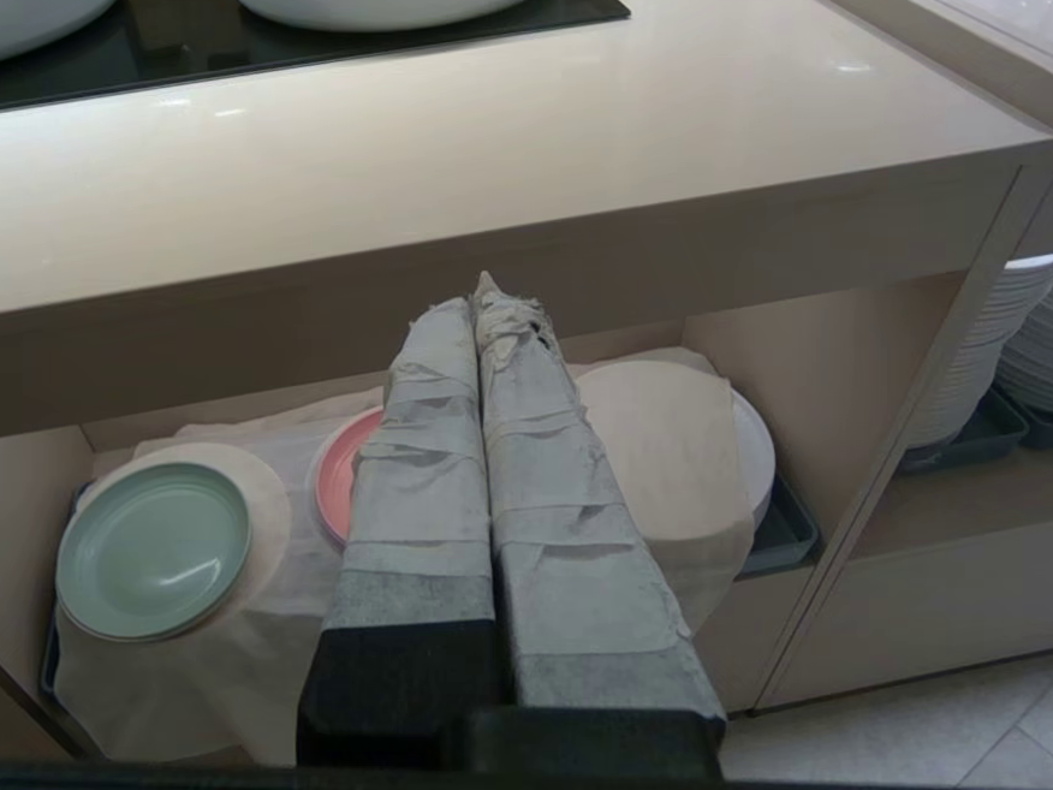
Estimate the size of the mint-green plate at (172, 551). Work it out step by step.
Physical size ≈ 18.4 cm
Opposite edges: (60, 551), (247, 551)
Size in the image = 247 - 60 = 187 px
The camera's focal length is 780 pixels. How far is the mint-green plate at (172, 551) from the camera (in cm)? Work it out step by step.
Depth = focal length * physical size / size in the image = 780 * 18.4 / 187 = 76.7 cm
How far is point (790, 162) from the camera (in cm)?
44.6
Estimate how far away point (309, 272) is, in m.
0.415
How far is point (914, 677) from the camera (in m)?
1.077
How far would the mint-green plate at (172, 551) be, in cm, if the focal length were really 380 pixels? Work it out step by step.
Depth = focal length * physical size / size in the image = 380 * 18.4 / 187 = 37.4 cm
